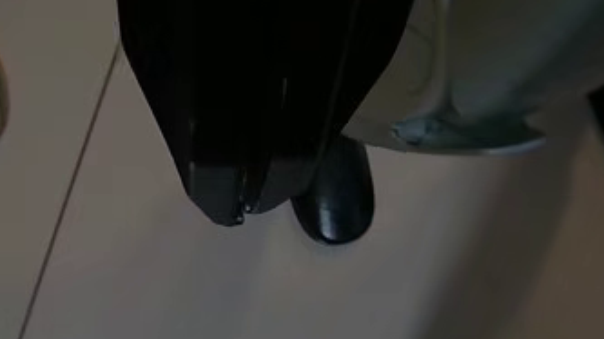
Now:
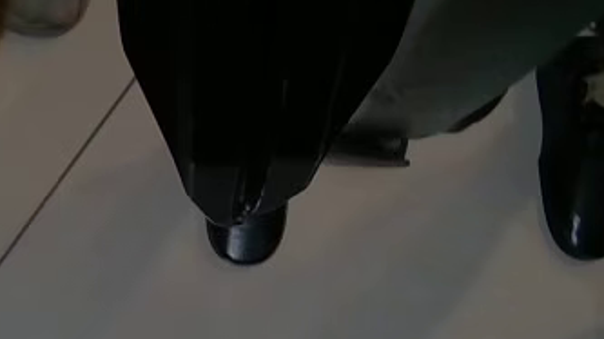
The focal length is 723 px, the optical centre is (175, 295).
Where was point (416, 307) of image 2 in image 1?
[423, 312]
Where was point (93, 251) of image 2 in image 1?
out of view
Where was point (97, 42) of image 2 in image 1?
[29, 142]
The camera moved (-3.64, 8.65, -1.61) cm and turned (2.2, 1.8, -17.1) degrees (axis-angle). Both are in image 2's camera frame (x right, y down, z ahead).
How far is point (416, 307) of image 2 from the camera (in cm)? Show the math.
In image 1: (423, 312)
Lens distortion: small
Without the rotation = (423, 312) rotated by (-2.2, -1.8, 17.1) degrees = (379, 408)
Shift in y = 408 - 307 = 101 px
Pixels from centre = 408 - 295 = 113 px
Depth = (focal length * move down - pixels from centre * move ahead) / shift = (723 * 8.65 - 113 * (-1.61)) / 101 = (6253.95 - (-181.93)) / 101 = 6435.88 / 101 = 63.7 cm
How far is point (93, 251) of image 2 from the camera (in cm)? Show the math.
In image 1: out of view, so can't triangulate
Estimated depth ≈ 65.9 cm
